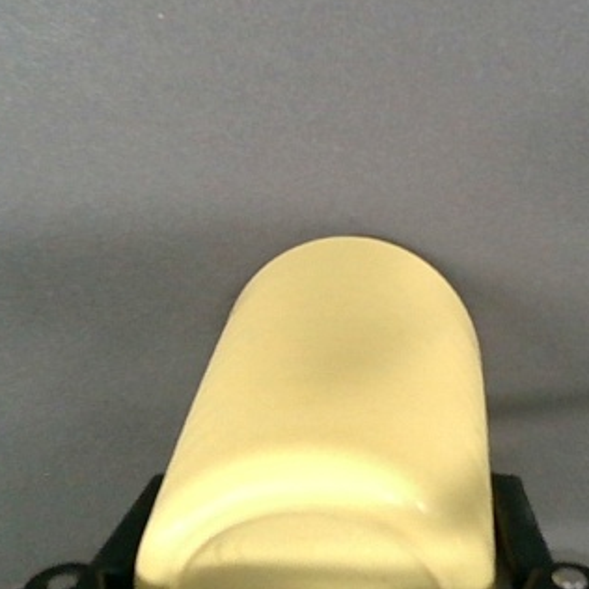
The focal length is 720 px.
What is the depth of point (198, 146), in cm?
17.3
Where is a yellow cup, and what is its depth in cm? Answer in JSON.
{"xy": [315, 563], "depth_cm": 10.6}
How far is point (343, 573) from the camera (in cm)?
10.6
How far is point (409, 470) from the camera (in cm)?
10.8
